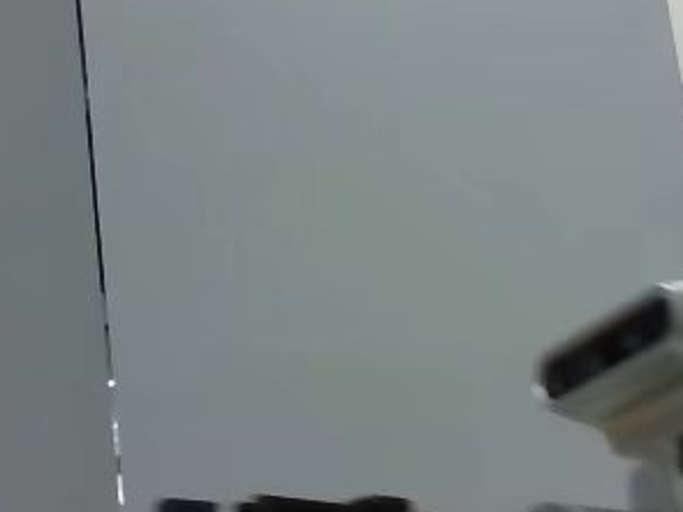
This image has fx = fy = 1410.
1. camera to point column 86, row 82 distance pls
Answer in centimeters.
Approx. 102.8 cm.
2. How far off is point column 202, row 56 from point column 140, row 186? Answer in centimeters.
Approx. 10.3 cm.
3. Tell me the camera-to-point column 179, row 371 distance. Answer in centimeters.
Approx. 96.6 cm.
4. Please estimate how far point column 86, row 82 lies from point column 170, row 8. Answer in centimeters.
Approx. 8.2 cm.
